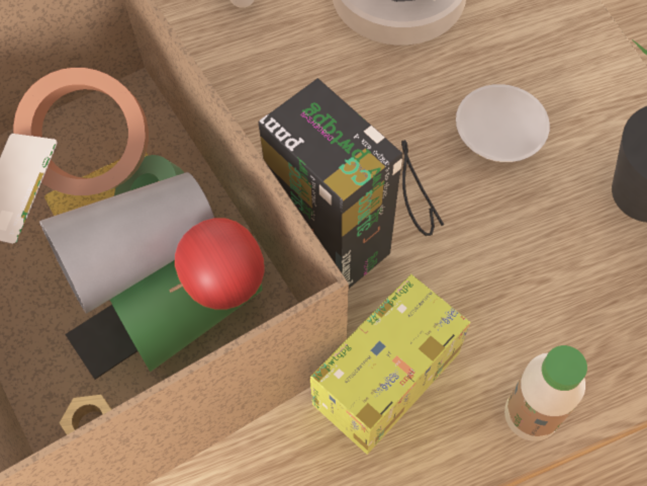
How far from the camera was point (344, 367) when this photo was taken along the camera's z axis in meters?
0.675

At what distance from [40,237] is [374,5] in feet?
1.300

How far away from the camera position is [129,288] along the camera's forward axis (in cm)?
68.8

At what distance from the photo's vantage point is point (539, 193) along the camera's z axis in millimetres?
828

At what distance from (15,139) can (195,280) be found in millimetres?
205

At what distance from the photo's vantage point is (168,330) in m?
0.692

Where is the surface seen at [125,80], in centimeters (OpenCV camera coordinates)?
(-19.8, -16.3, 89.0)

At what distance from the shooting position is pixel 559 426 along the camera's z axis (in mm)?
727

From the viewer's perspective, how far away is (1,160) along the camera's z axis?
70.4 centimetres

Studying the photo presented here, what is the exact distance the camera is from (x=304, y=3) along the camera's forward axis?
938 mm

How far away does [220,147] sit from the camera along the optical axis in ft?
2.438

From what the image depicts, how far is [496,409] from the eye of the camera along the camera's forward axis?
2.409 feet

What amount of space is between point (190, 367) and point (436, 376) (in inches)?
9.56

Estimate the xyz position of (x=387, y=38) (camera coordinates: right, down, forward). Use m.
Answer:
(0.066, -0.208, 0.900)

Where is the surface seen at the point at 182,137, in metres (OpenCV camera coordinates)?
(-0.137, -0.102, 0.858)

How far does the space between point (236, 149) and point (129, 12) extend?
0.711 feet
